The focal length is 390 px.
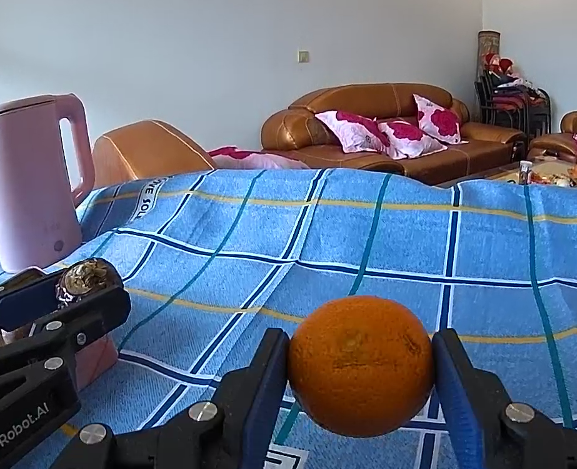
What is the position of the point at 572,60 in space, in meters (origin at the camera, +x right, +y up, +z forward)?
(2.811, 1.837, 2.835)

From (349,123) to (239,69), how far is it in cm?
85.5

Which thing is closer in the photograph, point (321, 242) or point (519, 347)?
point (519, 347)

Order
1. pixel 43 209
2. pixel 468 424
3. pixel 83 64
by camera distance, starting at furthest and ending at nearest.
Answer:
pixel 83 64, pixel 43 209, pixel 468 424

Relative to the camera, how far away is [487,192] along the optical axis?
1.149 ft

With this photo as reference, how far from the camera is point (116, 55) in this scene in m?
1.98

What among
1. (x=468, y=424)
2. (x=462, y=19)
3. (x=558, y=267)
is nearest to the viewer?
(x=468, y=424)

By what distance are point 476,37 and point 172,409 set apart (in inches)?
183.39

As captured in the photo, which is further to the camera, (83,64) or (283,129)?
(283,129)

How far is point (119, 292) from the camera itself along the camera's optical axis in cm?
16.4

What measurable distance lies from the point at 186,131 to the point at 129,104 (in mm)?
431

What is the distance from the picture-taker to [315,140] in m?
2.39

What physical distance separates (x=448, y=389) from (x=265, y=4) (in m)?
2.83

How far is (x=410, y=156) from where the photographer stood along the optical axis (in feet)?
7.56

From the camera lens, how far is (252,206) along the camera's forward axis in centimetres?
43.5

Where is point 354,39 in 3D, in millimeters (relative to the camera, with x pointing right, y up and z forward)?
(487, 1603, 2823)

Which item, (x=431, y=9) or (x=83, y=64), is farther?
(x=431, y=9)

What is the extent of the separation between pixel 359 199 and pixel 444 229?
0.308 feet

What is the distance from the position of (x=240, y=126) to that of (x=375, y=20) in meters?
1.54

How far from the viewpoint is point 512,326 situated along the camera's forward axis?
0.775 feet

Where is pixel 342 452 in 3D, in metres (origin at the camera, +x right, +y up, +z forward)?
(0.024, -0.112, 0.173)

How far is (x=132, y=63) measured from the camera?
205.5 cm

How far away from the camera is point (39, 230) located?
42.2cm
